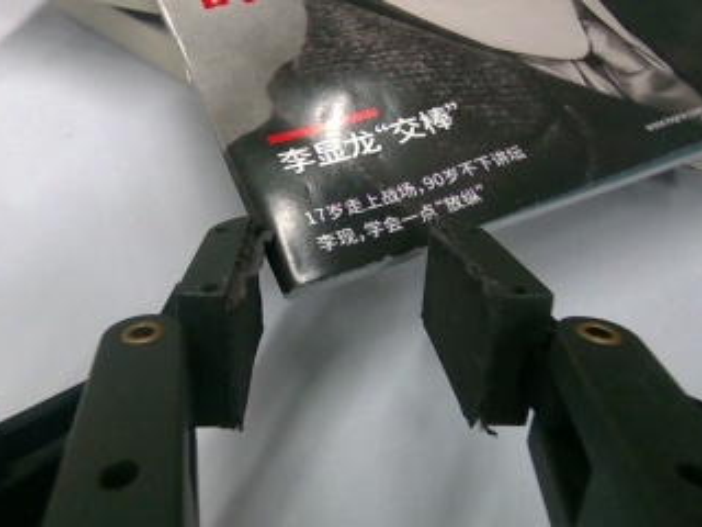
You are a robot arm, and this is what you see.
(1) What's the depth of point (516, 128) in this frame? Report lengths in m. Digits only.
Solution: 0.12
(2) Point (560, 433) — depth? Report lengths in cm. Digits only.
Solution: 7
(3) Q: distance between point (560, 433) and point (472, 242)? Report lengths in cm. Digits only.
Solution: 3
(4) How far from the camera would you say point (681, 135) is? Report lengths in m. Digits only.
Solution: 0.12
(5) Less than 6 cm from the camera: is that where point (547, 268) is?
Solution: no
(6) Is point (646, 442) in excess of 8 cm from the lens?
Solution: no
